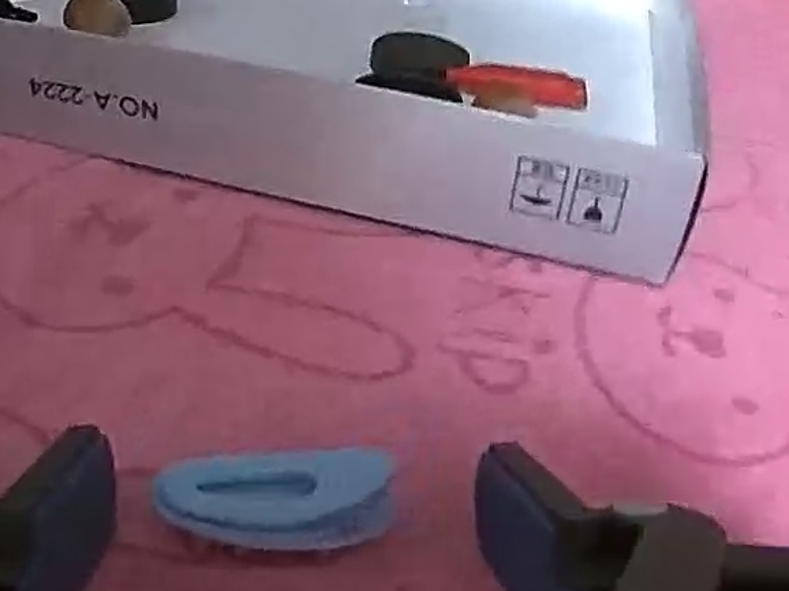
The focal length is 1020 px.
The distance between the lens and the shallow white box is 26.1 cm.
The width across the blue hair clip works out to 1.7 cm.
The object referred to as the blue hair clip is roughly 4.0 cm long.
